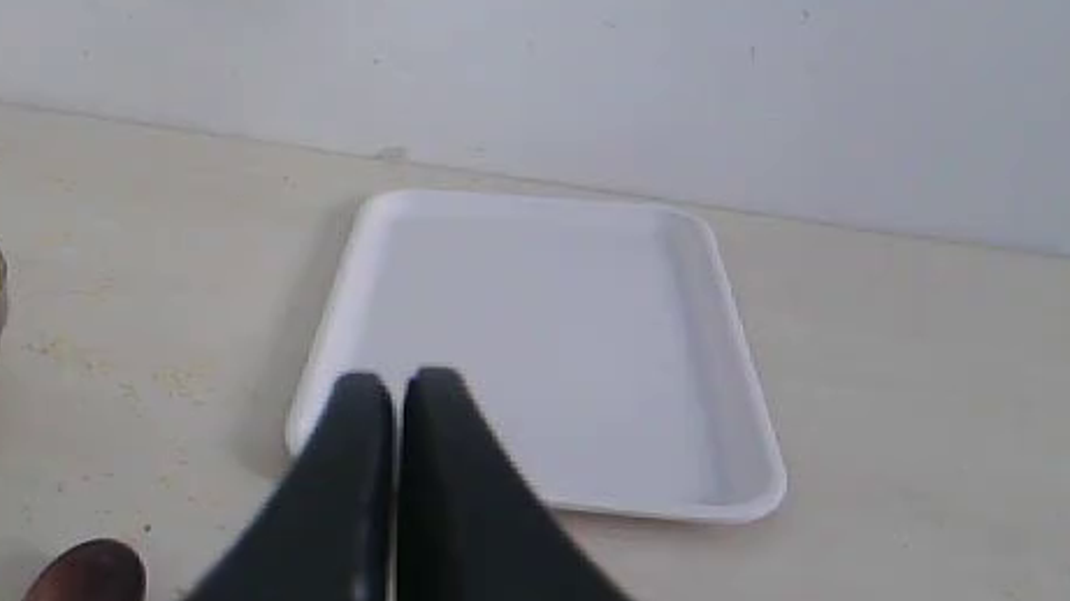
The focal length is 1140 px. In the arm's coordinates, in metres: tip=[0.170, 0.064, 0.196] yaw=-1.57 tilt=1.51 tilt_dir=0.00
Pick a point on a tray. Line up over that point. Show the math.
Tray: pixel (537, 335)
Going straight down, the gripper lands: below the picture
Offset right in the picture: about 0.068 m
Offset up in the picture: about 0.368 m
Picture right, in the arm's axes = (cos(yaw), sin(yaw)) = (cos(-1.57), sin(-1.57)) = (0.001, -1.000)
Picture up, in the arm's axes = (-sin(yaw), cos(yaw)) = (1.000, 0.001)
Move = offset right * picture right + offset up * picture up = 0.068 * (0.001, -1.000) + 0.368 * (1.000, 0.001) = (0.368, -0.068) m
Goal = tip + move = (0.170, 0.064) + (0.368, -0.068) = (0.538, -0.004) m
Length of the move = sqrt(0.368^2 + (-0.068)^2) = 0.374 m
Lined up to begin with (within 0.02 m)? 0.374 >= 0.02, so no
